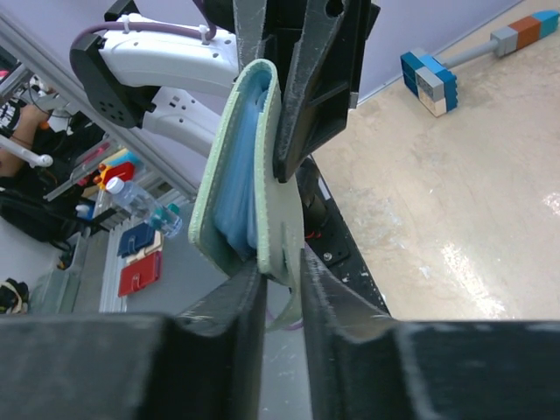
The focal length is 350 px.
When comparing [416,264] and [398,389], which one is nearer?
[398,389]

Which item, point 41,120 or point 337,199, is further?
point 41,120

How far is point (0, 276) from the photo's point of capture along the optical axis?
2.235 m

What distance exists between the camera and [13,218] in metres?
2.442

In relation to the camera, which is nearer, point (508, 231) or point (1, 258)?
point (508, 231)

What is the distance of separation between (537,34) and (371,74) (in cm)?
29.6

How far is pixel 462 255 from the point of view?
463 mm

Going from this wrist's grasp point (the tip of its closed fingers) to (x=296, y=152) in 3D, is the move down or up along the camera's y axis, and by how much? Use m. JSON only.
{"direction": "up", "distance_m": 0.046}

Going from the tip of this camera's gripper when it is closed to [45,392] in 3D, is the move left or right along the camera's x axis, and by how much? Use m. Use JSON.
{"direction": "left", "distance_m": 0.020}

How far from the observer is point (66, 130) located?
1648 millimetres

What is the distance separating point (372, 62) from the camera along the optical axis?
730 mm

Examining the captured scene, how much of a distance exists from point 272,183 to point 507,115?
558 mm

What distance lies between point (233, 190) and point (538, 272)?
43.8 centimetres

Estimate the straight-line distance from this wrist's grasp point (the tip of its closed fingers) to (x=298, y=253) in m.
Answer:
0.007

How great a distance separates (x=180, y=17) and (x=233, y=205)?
0.580 metres

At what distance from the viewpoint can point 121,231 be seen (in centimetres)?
90.7

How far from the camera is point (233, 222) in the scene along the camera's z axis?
0.118 m

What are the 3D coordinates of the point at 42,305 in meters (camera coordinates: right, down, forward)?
(-1.628, 0.602, 2.263)

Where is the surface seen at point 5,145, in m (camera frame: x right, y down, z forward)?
(-1.007, -0.249, 1.217)

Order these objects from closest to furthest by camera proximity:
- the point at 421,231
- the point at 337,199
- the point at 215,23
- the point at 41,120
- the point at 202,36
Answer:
the point at 215,23, the point at 202,36, the point at 421,231, the point at 337,199, the point at 41,120

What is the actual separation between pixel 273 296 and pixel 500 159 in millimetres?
409

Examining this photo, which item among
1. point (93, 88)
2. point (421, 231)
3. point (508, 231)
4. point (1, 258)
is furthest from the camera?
point (1, 258)

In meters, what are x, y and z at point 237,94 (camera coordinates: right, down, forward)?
(-0.018, -0.044, 0.127)

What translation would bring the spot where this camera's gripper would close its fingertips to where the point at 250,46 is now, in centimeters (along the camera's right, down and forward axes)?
(-1.5, -9.4, 0.6)

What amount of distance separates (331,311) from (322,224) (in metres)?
0.509

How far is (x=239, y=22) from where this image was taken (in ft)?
0.518

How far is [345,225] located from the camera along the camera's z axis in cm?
58.1
